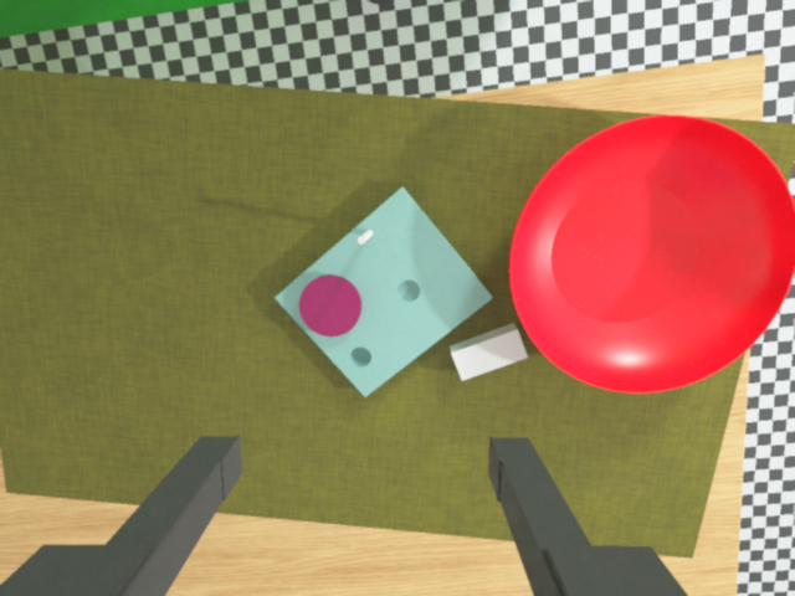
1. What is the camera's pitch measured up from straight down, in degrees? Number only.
13
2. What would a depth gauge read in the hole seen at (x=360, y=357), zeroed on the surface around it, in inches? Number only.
0.4
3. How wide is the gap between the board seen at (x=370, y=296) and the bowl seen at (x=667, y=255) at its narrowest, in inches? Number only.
0.9
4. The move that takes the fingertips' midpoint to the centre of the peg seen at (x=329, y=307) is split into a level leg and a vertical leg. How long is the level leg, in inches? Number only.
2.4
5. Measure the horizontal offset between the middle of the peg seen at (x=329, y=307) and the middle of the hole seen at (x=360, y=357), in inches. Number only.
2.1
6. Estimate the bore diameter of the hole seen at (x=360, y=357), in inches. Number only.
0.7
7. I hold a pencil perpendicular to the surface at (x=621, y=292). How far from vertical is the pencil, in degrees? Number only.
0
